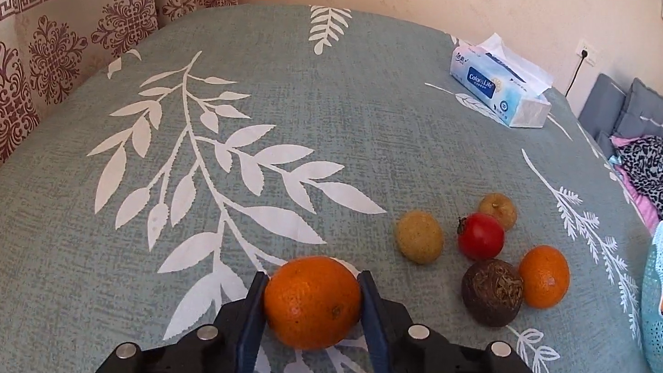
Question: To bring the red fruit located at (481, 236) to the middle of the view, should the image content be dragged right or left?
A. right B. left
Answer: B.

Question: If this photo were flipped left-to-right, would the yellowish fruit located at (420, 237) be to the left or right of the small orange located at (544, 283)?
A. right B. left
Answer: A.

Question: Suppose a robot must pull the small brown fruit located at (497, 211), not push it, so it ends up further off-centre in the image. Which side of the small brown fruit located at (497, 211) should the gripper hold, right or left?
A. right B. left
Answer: A.

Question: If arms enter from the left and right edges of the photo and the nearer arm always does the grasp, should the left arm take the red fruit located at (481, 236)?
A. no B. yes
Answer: A.

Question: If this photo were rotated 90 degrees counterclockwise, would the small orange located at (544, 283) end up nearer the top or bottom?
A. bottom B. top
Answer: B.

